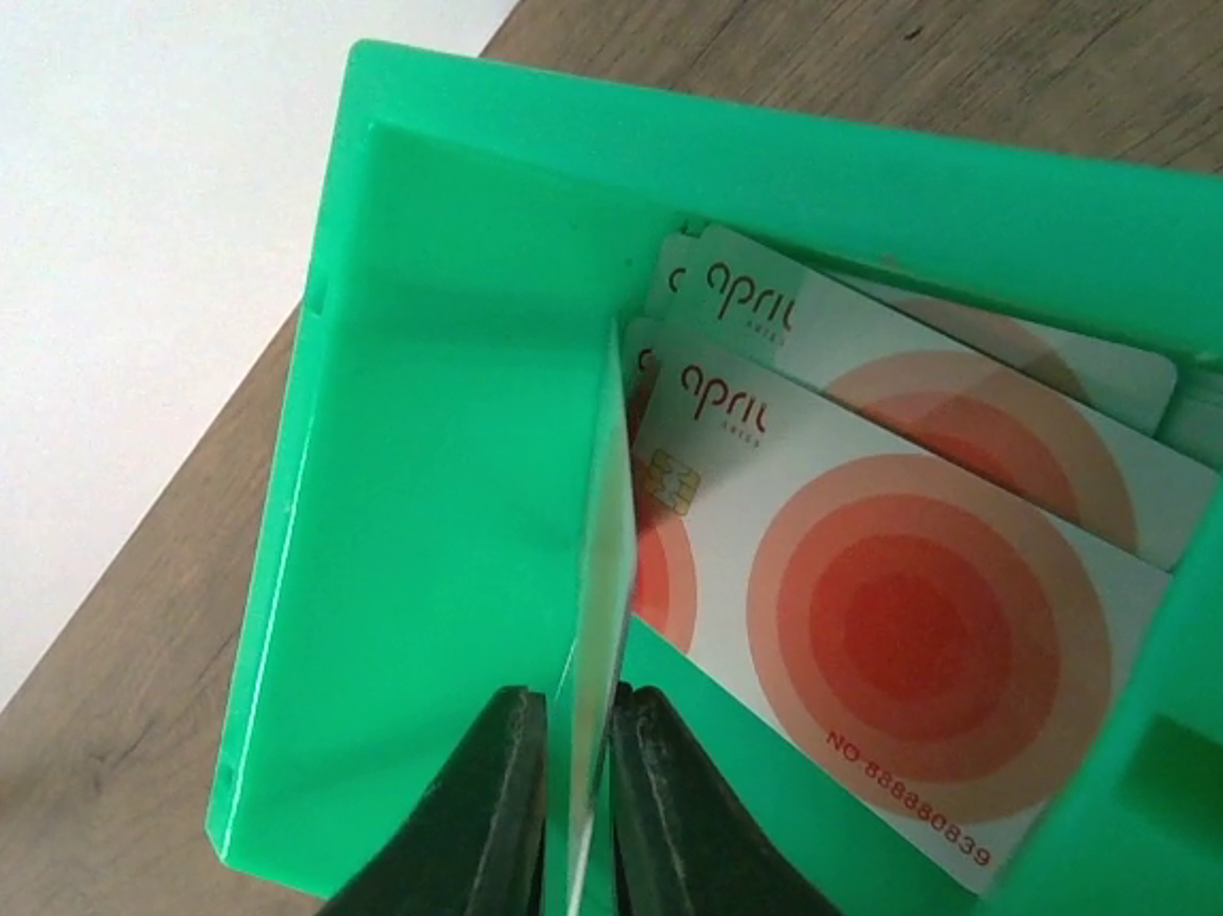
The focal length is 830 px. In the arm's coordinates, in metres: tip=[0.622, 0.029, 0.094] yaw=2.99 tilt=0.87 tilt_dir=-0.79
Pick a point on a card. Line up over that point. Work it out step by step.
Card: pixel (938, 638)
Where the gripper would land: (815, 658)
Error right in the picture ≈ 0.019 m
Error up in the picture ≈ 0.006 m
Picture right, in the arm's axes = (cos(yaw), sin(yaw)) = (cos(2.99), sin(2.99)) = (-0.989, 0.151)
Picture up, in the arm's axes = (-sin(yaw), cos(yaw)) = (-0.151, -0.989)
Move = error right × picture right + error up × picture up = 0.019 × (-0.989, 0.151) + 0.006 × (-0.151, -0.989) = (-0.020, -0.003) m
New position = tip + move = (0.622, 0.029) + (-0.020, -0.003) = (0.602, 0.026) m
Distance to move = √((-0.020)² + (-0.003)²) = 0.02022 m
Lined up to begin with (within 0.02 m)? 0.02022 ≥ 0.02, so no
